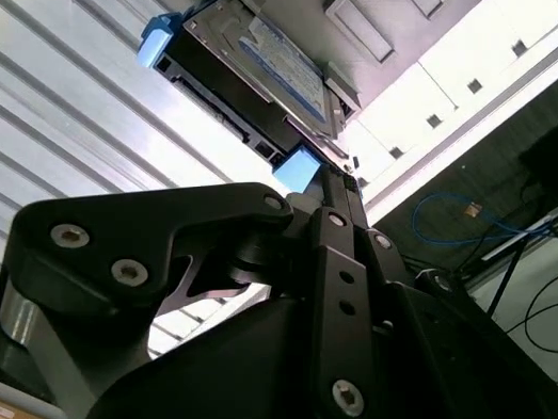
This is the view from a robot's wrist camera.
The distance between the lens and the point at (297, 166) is 19 centimetres.
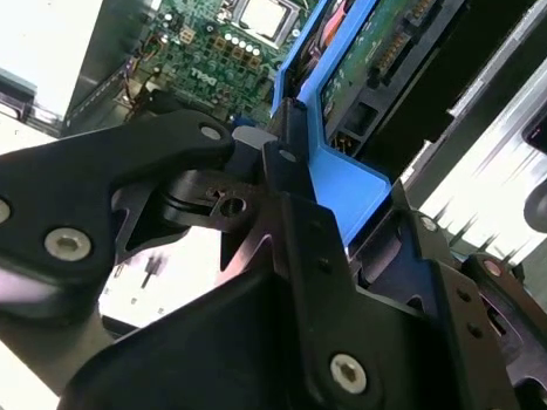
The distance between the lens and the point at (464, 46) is 11 centimetres.
